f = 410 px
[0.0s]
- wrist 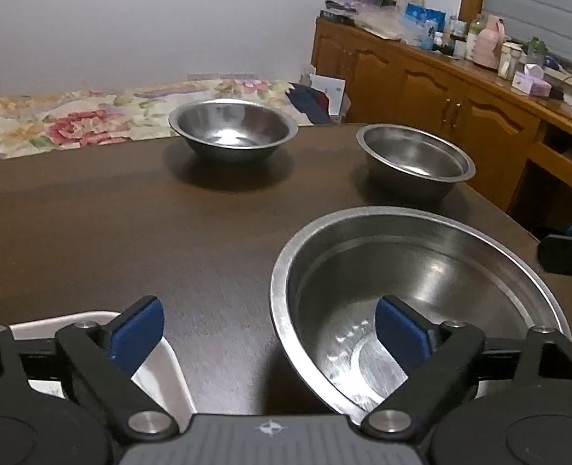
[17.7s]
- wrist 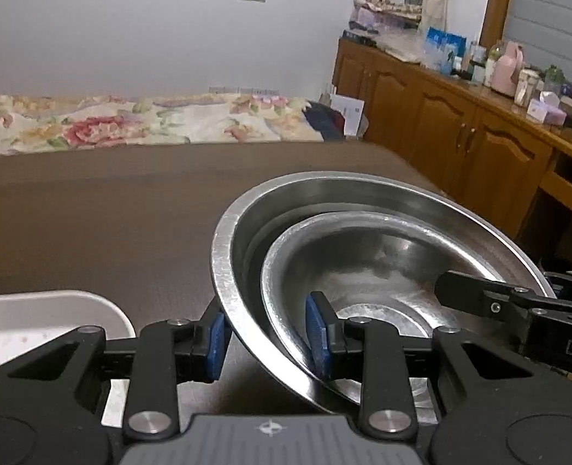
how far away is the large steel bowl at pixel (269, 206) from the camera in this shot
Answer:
7.5 inches
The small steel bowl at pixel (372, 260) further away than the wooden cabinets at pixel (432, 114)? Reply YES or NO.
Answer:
NO
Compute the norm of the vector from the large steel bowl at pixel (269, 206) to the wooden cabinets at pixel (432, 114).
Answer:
62.4 inches
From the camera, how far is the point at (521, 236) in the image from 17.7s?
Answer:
49.2 inches
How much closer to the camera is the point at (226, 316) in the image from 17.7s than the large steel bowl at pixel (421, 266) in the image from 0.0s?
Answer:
5.1 inches
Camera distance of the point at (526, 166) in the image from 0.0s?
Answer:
46.1 inches
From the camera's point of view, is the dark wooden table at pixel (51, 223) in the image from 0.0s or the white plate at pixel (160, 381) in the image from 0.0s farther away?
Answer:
the dark wooden table
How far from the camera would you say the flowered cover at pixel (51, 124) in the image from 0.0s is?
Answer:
39.6 inches
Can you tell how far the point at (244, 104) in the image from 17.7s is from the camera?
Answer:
55.0 inches
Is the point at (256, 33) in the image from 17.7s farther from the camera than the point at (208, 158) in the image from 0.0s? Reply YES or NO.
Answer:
YES
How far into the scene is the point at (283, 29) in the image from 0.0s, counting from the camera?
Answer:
81.5 inches
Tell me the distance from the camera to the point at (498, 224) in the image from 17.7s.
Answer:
51.7 inches
